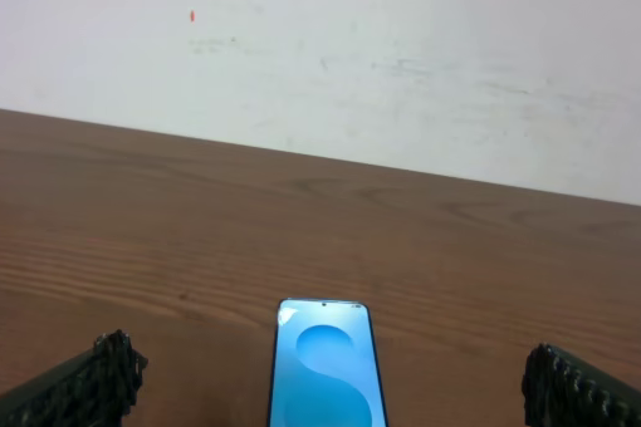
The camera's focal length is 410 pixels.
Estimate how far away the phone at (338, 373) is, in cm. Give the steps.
Actual size ≈ 7.5 cm
Endpoints: (272, 373), (378, 373)
Apparent size = 378 - 272 = 106 px
Distance from the camera = focal length × actual size / apparent size = 410 × 7.5 / 106 = 29.0 cm
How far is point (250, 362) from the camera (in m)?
0.291
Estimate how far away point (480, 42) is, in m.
0.524
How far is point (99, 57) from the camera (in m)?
0.552
